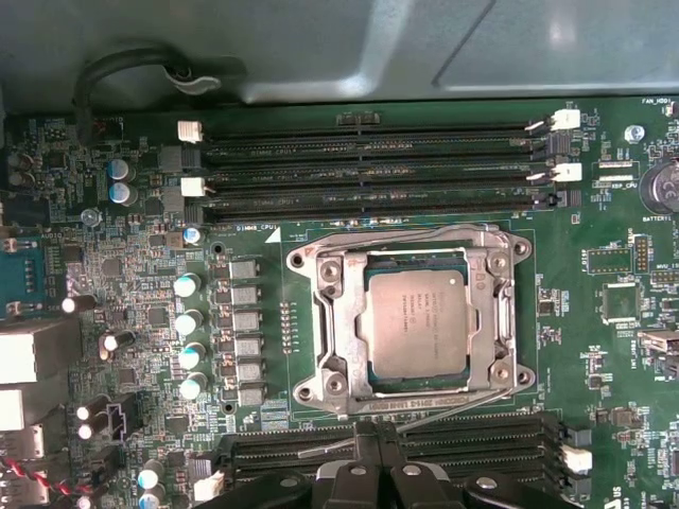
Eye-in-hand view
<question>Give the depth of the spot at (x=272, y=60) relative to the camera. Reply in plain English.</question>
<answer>The spot at (x=272, y=60) sits about 0.143 meters away.</answer>
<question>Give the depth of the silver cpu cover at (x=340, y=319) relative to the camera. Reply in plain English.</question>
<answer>The silver cpu cover at (x=340, y=319) sits about 0.168 meters away.</answer>
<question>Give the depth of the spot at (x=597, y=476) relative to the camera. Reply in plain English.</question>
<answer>The spot at (x=597, y=476) sits about 0.185 meters away.</answer>
